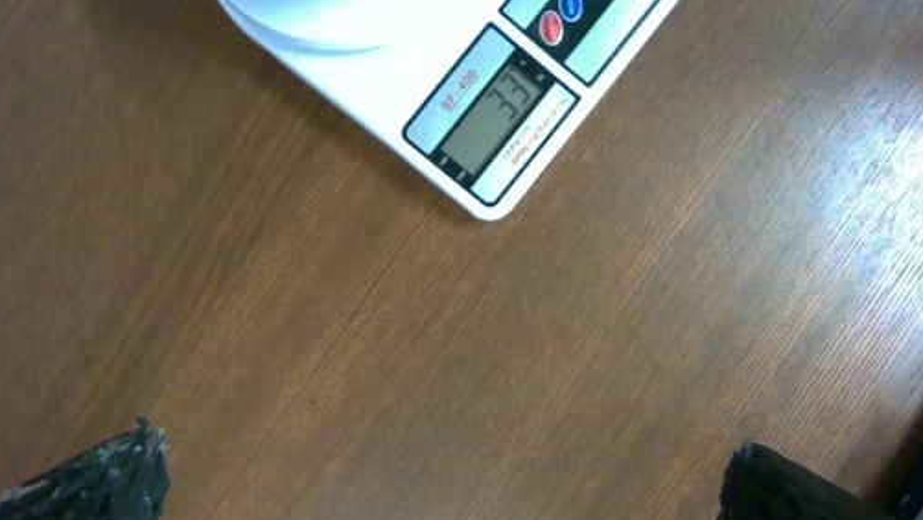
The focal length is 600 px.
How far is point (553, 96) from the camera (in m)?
0.28
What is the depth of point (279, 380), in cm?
29.6
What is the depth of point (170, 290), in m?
0.30
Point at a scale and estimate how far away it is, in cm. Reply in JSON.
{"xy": [467, 48], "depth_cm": 27.8}
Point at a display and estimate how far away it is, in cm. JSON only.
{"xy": [496, 113], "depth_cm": 27.9}
